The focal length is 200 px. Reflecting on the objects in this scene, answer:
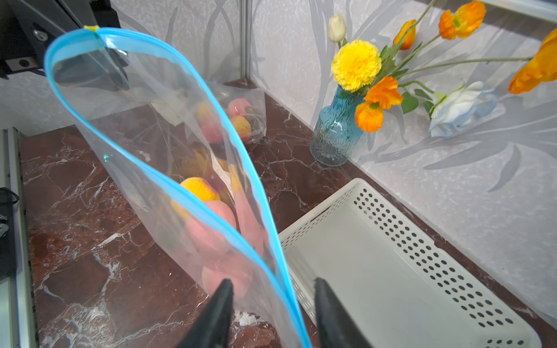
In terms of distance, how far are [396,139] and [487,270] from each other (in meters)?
0.347

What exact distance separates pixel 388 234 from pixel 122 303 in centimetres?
52.0

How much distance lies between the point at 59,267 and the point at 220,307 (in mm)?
456

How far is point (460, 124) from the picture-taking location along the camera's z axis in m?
0.302

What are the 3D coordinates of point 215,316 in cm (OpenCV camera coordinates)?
(-2.0, 4.7, 7.0)

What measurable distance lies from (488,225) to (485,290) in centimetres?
17.8

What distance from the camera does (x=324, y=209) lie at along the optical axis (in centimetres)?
38.9

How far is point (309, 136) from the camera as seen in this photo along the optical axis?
642mm

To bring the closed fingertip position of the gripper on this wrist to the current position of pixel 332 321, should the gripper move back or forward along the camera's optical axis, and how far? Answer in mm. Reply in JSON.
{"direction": "back", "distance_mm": 27}

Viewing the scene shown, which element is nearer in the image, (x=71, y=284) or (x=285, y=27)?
(x=71, y=284)

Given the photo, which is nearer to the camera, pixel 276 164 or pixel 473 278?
pixel 473 278

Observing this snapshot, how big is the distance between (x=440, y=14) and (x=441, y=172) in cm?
30.0

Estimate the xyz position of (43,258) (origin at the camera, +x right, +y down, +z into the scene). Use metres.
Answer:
(-0.408, 0.138, 0.348)

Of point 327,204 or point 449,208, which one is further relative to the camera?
point 449,208

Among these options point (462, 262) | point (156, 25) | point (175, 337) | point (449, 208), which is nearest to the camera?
point (175, 337)

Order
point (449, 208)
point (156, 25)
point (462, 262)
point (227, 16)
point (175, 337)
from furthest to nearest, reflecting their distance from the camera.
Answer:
1. point (227, 16)
2. point (156, 25)
3. point (449, 208)
4. point (462, 262)
5. point (175, 337)

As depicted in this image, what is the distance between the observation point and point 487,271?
454mm

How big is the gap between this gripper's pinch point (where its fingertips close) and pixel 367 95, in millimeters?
274

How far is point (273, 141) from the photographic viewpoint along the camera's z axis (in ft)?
1.997

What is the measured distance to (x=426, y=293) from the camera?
1.252ft

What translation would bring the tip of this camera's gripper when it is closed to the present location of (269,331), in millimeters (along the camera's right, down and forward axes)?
(-5, 190, 228)

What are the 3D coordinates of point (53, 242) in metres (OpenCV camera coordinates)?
(-0.410, 0.117, 0.366)

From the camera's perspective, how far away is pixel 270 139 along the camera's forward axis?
0.609m

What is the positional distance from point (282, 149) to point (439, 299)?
466 mm

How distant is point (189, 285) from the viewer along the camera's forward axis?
1.147ft

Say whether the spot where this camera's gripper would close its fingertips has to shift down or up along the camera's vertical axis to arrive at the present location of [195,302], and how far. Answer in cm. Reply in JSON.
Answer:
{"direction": "down", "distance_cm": 15.3}

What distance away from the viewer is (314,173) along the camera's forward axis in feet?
1.787
